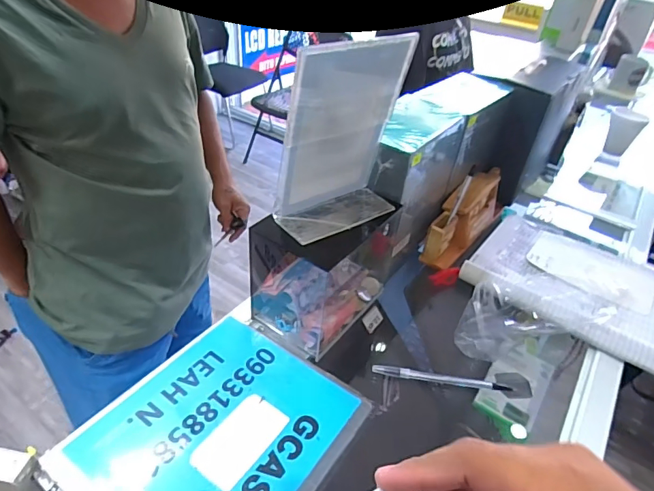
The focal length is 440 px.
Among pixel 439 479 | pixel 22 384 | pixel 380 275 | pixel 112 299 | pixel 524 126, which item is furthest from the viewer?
pixel 22 384

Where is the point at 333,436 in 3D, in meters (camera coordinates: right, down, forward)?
(0.006, 0.184, 0.428)

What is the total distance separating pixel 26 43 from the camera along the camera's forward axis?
22.46 inches

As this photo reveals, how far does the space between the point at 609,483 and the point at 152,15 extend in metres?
0.80

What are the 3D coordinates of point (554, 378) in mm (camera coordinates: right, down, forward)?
(385, 226, 757)

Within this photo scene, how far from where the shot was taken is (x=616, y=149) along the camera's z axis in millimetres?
971

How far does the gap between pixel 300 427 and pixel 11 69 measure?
582mm

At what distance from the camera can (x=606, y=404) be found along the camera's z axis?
482 mm

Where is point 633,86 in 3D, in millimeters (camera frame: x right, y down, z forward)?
(858, -447, 1253)

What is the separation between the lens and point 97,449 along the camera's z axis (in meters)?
0.40

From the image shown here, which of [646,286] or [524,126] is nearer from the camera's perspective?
[646,286]

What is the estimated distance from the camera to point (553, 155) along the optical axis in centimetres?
88.7

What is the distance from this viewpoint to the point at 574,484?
0.623 ft

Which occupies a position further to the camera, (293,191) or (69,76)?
(69,76)

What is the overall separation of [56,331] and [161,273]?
8.65 inches

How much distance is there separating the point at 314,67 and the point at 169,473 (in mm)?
364

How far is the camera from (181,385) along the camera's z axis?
45.4 cm

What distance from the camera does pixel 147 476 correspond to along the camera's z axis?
385mm

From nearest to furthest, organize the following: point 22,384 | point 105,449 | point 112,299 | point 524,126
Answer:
point 105,449
point 524,126
point 112,299
point 22,384

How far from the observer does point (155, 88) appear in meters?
0.72

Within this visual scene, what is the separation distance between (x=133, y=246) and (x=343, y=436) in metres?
0.56

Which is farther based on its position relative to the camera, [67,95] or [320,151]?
[67,95]

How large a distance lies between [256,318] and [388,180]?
223mm
